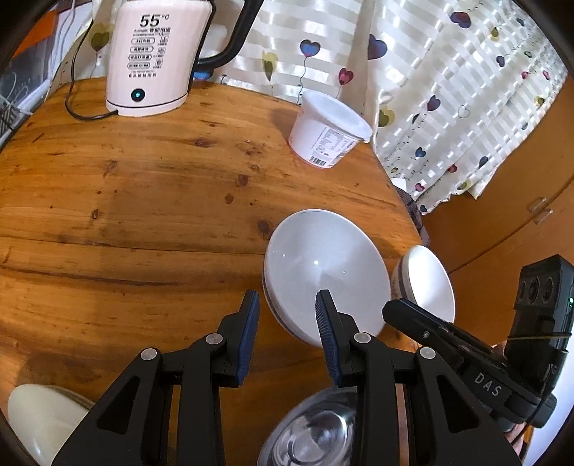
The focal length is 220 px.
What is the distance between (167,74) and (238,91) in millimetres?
194

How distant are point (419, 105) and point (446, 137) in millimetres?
288

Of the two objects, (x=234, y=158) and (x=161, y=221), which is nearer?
(x=161, y=221)

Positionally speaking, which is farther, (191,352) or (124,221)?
(124,221)

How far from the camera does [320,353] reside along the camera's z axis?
18.1 cm

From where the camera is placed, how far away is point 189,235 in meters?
0.184

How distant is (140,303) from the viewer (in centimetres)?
13.8

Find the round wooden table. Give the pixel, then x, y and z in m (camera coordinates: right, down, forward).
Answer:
[144,222], at (-0.127, -0.016, 0.169)

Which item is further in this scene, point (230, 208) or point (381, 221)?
point (381, 221)

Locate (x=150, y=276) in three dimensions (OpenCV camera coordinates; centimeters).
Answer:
(-10.8, 2.9, 15.2)

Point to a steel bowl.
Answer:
[316, 434]

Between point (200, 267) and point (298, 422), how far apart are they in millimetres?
154

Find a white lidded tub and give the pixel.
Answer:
(328, 134)

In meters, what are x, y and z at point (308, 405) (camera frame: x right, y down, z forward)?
(0.015, 0.109, 0.116)

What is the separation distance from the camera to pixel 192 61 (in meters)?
0.219

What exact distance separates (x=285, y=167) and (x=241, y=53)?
0.910 feet

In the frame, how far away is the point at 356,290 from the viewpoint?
179 millimetres

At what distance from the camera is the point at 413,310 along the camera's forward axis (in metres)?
0.129

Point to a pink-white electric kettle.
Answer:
(154,61)

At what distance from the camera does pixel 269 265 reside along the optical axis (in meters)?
0.135

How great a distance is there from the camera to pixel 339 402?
5.39 inches
